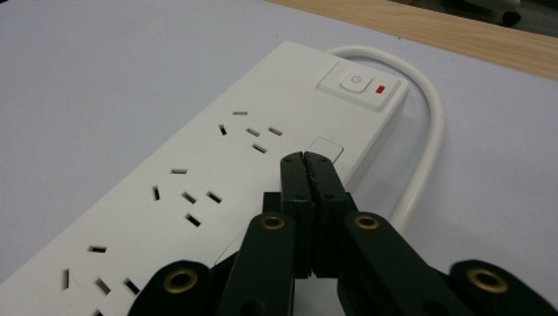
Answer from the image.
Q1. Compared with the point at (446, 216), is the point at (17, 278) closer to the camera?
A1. yes

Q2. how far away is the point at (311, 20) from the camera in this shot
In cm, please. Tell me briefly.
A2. 25.1cm or so.

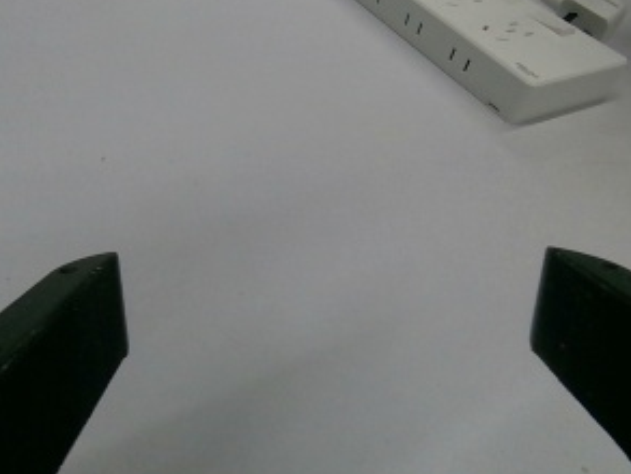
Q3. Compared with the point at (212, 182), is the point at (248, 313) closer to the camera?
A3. yes

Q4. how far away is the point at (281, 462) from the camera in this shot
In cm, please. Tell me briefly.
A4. 13.1cm or so.

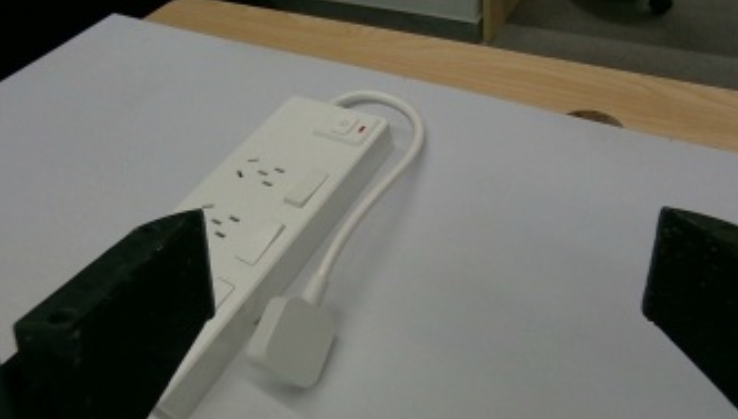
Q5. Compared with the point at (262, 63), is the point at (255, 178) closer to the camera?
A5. yes

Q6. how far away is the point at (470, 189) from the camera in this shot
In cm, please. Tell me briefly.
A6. 30.7cm or so.

